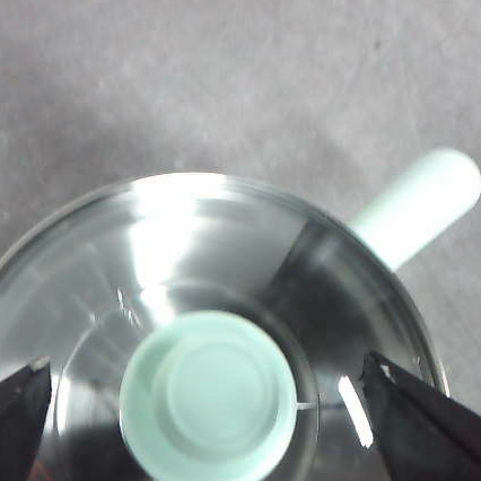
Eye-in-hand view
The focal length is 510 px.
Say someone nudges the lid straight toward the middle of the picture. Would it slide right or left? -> Right
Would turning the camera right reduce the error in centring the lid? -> No
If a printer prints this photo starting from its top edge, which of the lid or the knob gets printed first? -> The lid
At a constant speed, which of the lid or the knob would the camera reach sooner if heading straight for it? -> The knob
